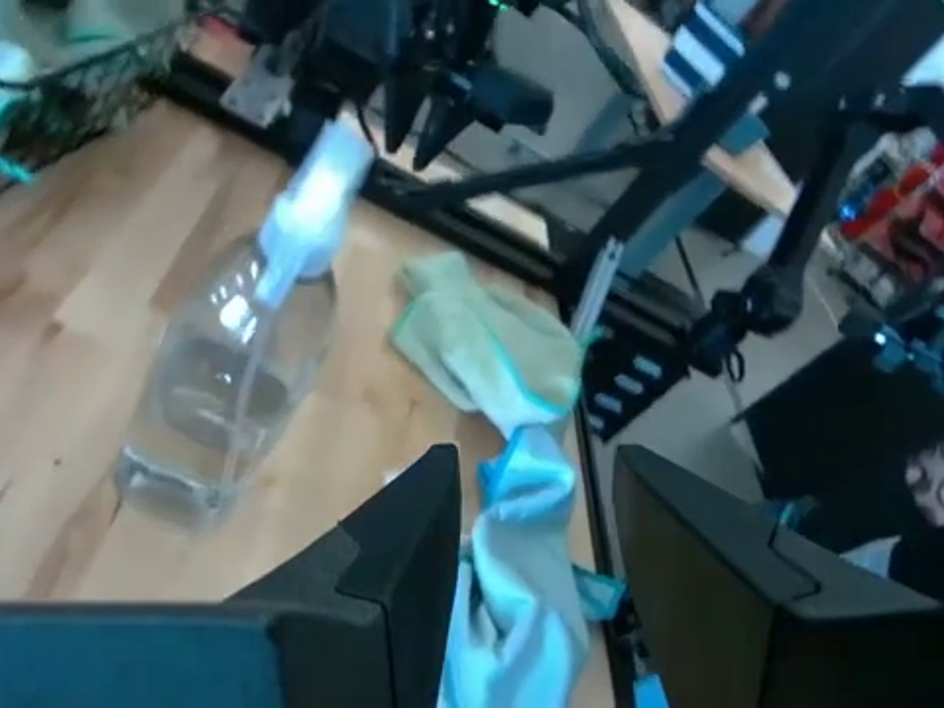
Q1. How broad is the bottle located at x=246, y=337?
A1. about 65 mm

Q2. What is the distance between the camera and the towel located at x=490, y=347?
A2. about 568 mm

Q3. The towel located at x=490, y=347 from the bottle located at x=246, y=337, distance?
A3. about 305 mm

